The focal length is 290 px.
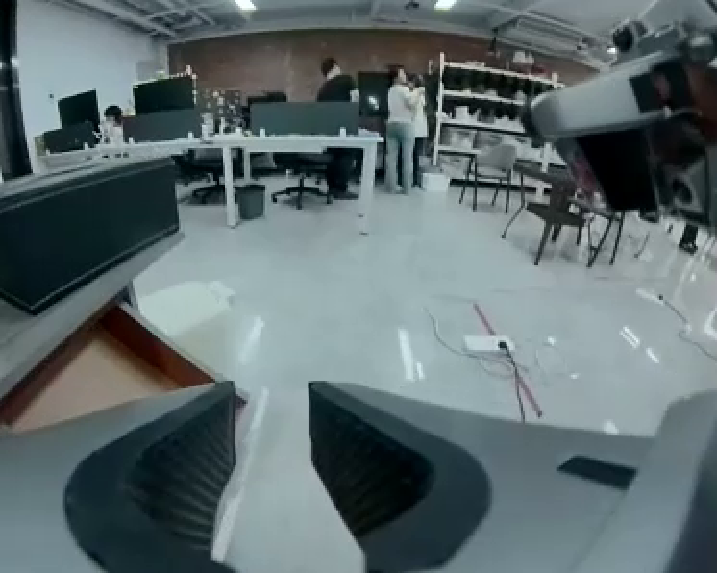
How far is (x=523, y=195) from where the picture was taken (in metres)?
2.478

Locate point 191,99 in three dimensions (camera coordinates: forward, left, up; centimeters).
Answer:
(174.7, 128.4, 151.9)

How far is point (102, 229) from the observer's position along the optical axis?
18.0cm

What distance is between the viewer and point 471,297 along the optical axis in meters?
1.724

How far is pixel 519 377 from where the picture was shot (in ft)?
3.924

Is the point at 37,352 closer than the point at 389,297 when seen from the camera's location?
Yes

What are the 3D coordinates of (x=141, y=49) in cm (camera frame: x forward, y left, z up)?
(286.4, 338.3, 395.4)

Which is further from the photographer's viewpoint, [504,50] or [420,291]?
[504,50]

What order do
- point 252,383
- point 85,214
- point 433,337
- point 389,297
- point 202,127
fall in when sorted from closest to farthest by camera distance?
point 85,214 → point 252,383 → point 433,337 → point 389,297 → point 202,127

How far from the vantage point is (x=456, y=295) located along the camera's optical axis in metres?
1.732

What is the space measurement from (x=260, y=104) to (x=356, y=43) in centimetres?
327.9

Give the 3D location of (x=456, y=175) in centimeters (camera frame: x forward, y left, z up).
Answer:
(450.5, -162.8, 170.2)

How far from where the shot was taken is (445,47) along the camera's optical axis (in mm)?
3867

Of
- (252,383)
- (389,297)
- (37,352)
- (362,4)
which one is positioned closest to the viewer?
(37,352)

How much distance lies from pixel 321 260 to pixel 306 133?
982mm

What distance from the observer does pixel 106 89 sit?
2454 millimetres

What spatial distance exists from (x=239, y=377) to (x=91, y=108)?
2.976 meters

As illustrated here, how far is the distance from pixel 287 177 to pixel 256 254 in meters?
2.826

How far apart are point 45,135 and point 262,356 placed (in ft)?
11.022

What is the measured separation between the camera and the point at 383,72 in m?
4.009

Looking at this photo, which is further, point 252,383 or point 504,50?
point 504,50

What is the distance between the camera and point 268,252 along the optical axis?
6.466 feet

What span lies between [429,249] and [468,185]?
2866mm
